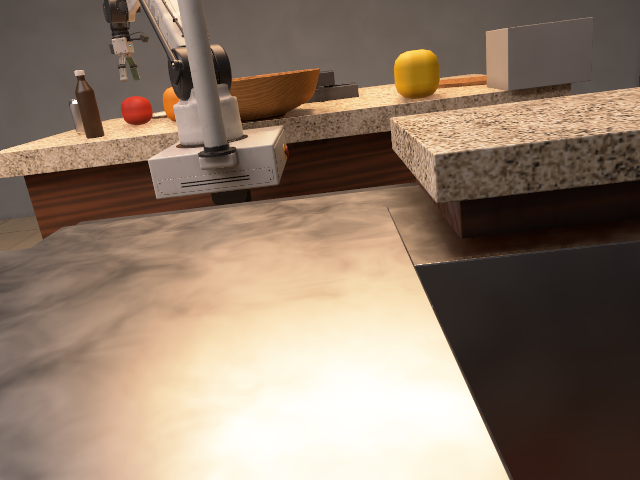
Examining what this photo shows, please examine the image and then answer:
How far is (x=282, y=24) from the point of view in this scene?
463.2cm

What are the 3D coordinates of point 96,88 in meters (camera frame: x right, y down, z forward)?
(-2.018, -1.368, 4.804)

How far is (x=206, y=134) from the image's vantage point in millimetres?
1203

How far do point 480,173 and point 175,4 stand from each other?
1205 mm

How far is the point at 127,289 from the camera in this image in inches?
15.00

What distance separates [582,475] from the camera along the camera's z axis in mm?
595

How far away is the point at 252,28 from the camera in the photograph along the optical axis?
4.642 metres

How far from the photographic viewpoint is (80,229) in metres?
0.805

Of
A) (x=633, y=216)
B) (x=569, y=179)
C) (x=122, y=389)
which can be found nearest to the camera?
(x=122, y=389)

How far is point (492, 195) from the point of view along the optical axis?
523 mm

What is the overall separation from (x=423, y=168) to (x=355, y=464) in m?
0.429

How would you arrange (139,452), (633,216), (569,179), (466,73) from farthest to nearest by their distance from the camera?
(466,73), (633,216), (569,179), (139,452)

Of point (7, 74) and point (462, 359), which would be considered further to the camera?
point (7, 74)

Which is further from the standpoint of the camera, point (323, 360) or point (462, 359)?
point (462, 359)

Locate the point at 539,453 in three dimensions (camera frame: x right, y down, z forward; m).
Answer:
(0.241, 0.235, 0.585)

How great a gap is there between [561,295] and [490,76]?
1424 mm

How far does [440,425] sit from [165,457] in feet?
0.352

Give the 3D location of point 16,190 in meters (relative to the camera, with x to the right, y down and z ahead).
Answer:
(-2.912, -0.475, 5.106)

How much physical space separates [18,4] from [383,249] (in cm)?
535.1

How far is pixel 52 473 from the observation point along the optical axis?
206 mm

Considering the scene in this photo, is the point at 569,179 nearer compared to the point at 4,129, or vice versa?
the point at 569,179

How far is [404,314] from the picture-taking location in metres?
0.294

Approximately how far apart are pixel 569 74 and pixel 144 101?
4.965 feet
